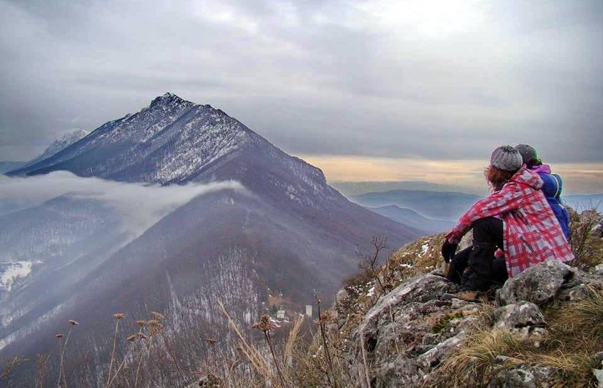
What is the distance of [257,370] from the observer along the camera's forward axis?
11.0ft

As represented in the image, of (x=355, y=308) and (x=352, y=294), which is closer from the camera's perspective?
(x=355, y=308)

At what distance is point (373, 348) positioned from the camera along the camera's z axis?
19.5 feet

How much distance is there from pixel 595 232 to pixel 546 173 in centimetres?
564

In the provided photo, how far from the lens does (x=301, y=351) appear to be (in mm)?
4621

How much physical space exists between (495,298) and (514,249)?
839mm

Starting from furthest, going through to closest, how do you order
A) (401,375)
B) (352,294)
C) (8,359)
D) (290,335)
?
(352,294) → (8,359) → (401,375) → (290,335)

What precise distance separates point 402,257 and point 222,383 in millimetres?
14533

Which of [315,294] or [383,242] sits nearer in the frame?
[315,294]

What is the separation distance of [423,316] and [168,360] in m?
4.16

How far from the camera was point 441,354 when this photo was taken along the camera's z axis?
4.36m

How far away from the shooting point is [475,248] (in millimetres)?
6258

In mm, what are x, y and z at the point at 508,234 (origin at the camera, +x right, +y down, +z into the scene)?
(3133, 612, 5922)

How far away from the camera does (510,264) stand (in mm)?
5875

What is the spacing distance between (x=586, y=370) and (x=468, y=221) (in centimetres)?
323

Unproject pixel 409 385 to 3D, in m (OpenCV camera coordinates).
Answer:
(1.19, 2.12, 4.35)

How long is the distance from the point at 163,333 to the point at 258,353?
2.13m

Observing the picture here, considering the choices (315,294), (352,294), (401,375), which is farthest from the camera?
(352,294)

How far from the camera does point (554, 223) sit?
229 inches

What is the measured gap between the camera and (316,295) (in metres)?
2.81

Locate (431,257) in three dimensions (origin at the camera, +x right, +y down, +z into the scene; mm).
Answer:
(4791, 2338, 14508)

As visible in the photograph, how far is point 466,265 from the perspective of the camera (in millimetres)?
6621
